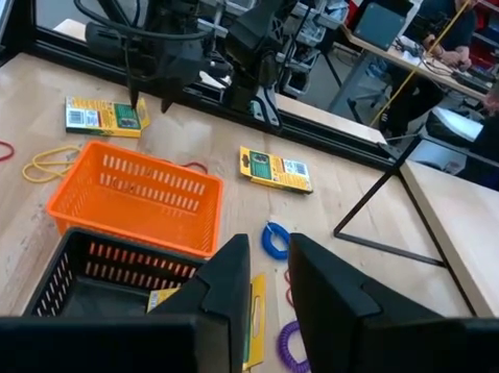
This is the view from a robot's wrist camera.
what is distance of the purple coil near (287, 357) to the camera About 32.2 cm.
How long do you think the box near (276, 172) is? About 11.7 cm.
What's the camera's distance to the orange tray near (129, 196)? About 39.9 cm.
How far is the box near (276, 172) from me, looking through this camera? About 52.8 cm.
